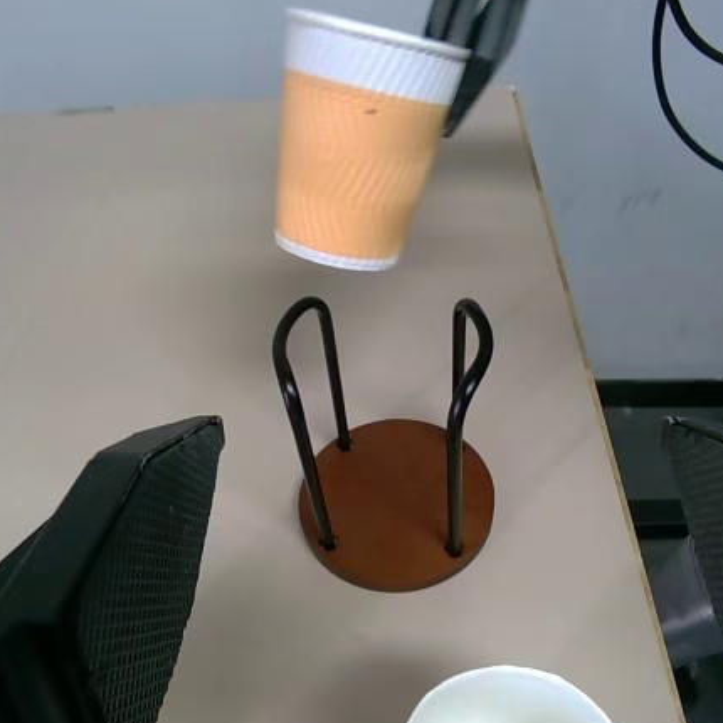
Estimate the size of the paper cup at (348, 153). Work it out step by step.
Physical size ≈ 9.5 cm
Opposite edges: (322, 263), (379, 28)
Size in pixels = sqrt((379 - 322)^2 + (263 - 28)^2) = 242 px
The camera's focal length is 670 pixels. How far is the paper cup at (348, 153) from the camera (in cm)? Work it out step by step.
Depth = focal length * physical size / size in pixels = 670 * 9.5 / 242 = 26.3 cm
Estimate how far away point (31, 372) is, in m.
0.438
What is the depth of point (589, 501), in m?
0.349
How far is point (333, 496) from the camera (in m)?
0.356
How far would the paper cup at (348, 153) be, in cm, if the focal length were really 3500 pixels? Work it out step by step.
Depth = focal length * physical size / size in pixels = 3500 * 9.5 / 242 = 137.4 cm
